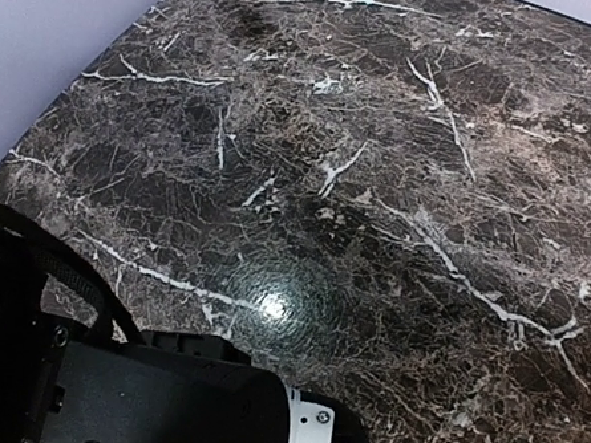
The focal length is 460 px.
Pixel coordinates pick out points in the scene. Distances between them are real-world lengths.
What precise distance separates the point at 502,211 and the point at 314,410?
0.775 ft

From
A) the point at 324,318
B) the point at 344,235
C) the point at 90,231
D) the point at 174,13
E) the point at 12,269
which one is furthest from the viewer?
the point at 174,13

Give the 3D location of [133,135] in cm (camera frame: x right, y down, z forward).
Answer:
(-19.3, -10.3, 51.5)

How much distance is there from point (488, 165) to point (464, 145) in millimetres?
30

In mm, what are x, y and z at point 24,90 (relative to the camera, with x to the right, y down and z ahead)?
(-419, -206, 602)

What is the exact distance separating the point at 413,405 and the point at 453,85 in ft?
1.013

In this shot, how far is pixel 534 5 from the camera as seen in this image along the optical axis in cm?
47.2

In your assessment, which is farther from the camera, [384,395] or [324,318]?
[324,318]

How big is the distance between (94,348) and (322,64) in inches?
17.17

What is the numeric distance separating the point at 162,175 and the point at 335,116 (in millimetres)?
190

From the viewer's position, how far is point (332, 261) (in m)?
0.368

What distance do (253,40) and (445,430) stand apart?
48.7cm

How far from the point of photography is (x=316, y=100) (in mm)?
464

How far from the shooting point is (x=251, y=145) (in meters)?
0.455

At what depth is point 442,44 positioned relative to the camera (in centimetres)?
46.3

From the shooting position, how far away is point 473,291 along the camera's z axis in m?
0.325

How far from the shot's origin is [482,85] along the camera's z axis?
0.421 meters

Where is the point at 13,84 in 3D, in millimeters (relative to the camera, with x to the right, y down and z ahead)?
(-427, -213, 582)

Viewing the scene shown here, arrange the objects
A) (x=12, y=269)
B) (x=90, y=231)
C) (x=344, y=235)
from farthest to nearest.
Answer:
(x=90, y=231) → (x=344, y=235) → (x=12, y=269)

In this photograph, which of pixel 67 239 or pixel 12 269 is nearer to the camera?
pixel 12 269

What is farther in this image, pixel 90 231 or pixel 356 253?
pixel 90 231

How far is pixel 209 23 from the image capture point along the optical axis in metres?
0.597

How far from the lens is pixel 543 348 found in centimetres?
28.9
